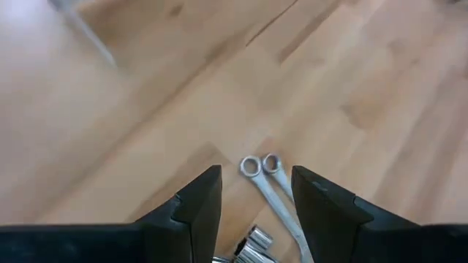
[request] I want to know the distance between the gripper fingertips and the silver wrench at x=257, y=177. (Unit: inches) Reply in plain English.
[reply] Measured from the fingertips, the silver wrench at x=257, y=177 is 5.2 inches away.
